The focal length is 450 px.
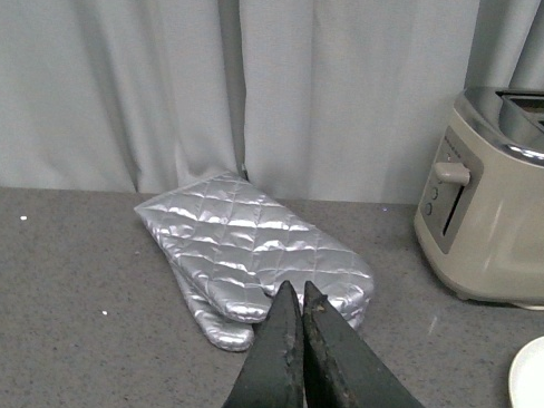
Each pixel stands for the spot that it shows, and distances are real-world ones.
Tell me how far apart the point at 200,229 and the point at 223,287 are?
11.5 cm

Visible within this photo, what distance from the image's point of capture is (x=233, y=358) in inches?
16.02

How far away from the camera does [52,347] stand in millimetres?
398

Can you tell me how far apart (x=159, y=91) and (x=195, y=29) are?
10.3 centimetres

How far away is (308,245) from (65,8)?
0.375 metres

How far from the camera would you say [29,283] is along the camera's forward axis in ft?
1.519

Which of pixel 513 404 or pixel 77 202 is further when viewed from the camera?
pixel 77 202

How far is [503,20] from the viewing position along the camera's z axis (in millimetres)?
515

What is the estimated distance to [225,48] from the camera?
0.522 m

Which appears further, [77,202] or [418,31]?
[77,202]

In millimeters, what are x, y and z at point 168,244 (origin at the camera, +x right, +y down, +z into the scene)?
(-113, 45, 483)

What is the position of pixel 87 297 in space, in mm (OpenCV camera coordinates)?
(-194, 98, 455)

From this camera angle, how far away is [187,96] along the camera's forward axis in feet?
1.755

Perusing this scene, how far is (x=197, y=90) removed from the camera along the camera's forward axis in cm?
53.2

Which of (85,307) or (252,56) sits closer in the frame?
(85,307)

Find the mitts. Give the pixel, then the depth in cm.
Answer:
(249,253), 48.7 cm

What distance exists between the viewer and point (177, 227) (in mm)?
507
